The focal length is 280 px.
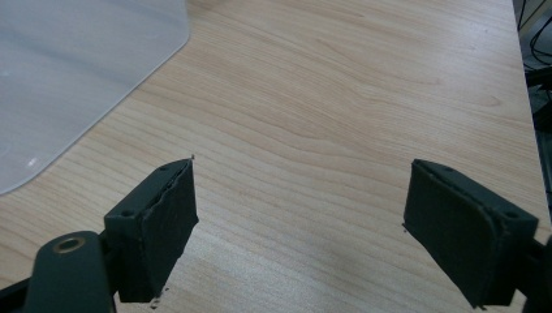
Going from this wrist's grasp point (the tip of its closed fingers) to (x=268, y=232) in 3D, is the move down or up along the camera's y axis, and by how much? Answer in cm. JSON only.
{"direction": "down", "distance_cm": 2.7}

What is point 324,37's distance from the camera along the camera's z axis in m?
0.22

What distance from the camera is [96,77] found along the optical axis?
0.561ft

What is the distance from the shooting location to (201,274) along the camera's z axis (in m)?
0.11

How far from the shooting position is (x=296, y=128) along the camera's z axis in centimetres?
16.2

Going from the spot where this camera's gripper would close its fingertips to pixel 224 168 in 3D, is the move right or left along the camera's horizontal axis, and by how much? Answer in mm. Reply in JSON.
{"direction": "left", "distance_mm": 35}

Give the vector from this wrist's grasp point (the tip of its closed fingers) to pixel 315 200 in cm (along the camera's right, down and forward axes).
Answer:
(1.1, 1.5, 2.5)

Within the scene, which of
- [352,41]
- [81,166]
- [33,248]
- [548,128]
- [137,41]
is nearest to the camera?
[33,248]

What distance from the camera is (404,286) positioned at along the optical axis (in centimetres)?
11.8

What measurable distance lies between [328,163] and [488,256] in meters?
0.09

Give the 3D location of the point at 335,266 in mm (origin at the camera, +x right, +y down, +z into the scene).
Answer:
(25, 47, 120)

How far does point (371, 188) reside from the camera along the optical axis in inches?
5.66

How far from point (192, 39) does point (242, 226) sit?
14.3cm

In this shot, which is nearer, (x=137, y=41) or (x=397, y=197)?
(x=397, y=197)

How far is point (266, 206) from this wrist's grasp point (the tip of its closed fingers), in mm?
30

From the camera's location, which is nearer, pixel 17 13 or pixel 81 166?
pixel 81 166

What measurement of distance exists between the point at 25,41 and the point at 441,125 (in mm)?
271

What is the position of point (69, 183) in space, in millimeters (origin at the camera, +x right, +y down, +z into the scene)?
(-96, 13, 131)

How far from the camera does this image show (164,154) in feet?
0.47

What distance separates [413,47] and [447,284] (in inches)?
6.84

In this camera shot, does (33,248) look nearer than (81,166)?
Yes

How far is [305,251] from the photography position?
123 millimetres

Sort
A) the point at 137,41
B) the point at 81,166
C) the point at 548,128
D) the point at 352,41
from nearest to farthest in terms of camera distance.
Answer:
the point at 81,166 → the point at 137,41 → the point at 352,41 → the point at 548,128

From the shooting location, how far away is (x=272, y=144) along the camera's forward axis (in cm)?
15.5

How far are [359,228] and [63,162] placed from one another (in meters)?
0.15

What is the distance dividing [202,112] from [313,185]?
76mm

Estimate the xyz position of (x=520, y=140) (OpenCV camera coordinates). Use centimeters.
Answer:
(15.0, -1.0, 17.2)
